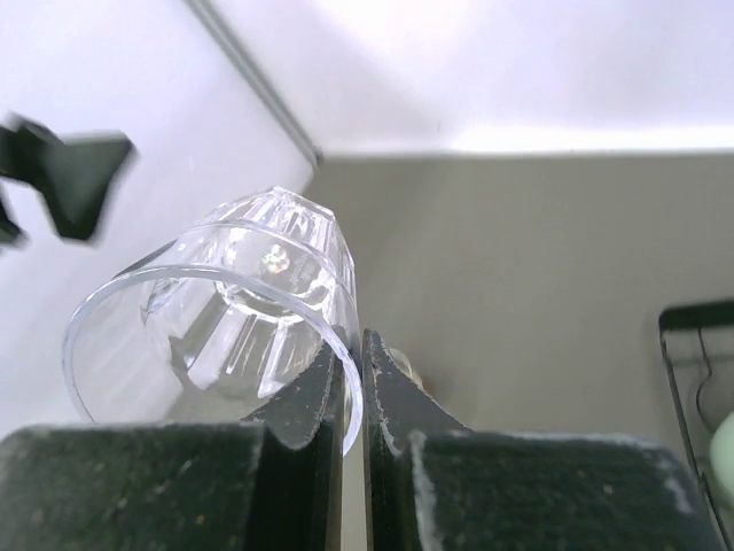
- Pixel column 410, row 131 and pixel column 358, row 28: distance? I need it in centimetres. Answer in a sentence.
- A string stretched from pixel column 410, row 131 to pixel column 358, row 28 would measure 20.3 cm.
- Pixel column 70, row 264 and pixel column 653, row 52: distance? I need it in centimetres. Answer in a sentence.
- A string stretched from pixel column 70, row 264 to pixel column 653, row 52 would measure 86.3 cm.
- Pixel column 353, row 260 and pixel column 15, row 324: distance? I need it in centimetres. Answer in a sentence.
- A string stretched from pixel column 353, row 260 to pixel column 15, row 324 would measure 52.8 cm.
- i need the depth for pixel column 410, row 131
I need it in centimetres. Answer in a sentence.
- Pixel column 410, row 131 sits 82.8 cm from the camera.
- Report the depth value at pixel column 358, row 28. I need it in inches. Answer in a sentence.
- In camera coordinates, pixel column 358, row 28 has a depth of 27.1 in.
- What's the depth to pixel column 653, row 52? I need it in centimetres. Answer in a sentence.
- The depth of pixel column 653, row 52 is 52.3 cm.
